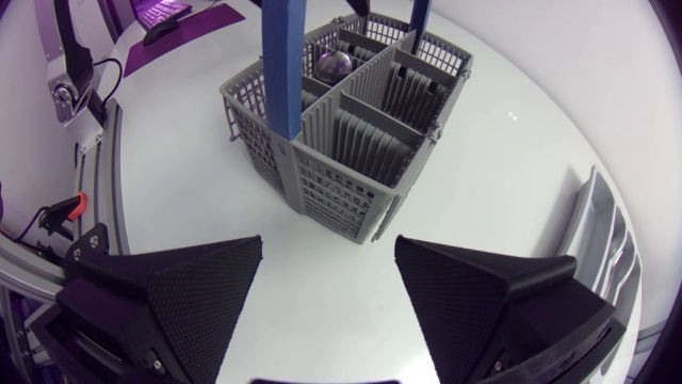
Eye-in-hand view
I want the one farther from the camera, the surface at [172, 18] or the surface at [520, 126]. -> the surface at [172, 18]
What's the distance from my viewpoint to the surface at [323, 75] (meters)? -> 0.229 meters
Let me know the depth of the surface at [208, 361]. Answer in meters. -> 0.054 meters
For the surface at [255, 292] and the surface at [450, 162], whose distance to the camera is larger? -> the surface at [450, 162]
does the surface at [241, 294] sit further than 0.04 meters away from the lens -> yes
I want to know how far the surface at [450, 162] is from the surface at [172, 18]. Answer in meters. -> 0.888 meters
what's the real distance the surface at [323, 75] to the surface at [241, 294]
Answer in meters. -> 0.211 meters
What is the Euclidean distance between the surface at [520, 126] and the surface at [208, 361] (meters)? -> 0.497 meters
